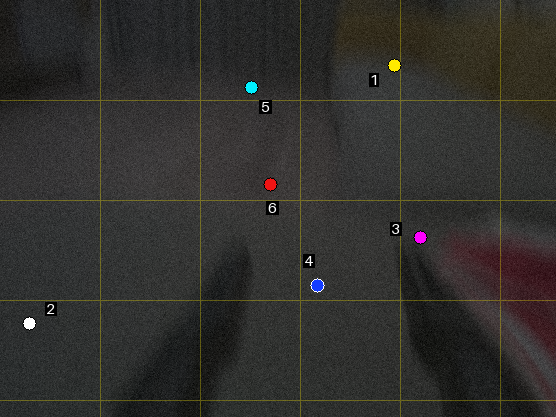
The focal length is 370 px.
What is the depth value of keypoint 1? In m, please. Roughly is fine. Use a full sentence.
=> Keypoint 1 lies at roughly 2.0 m from the camera.
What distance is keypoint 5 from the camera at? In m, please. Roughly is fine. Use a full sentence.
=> Measured from the camera, keypoint 5 is 3.1 m away.
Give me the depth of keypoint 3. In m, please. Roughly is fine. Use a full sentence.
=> In this image, the depth of keypoint 3 is roughly 0.3 m.
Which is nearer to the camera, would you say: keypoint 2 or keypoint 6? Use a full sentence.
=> Weighing keypoint 2 against keypoint 6 for camera distance, the nearer is keypoint 2.
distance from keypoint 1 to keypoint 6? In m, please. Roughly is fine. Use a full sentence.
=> A straight line from keypoint 1 to keypoint 6 would be 1.2 m long.
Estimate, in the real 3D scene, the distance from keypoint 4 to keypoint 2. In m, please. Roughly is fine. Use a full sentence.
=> The Euclidean distance from keypoint 4 to keypoint 2 measures 0.2 m.
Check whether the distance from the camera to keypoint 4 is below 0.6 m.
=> Yep
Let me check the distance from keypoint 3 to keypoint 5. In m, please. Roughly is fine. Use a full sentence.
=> Keypoint 3 and keypoint 5 are 2.9 m apart.
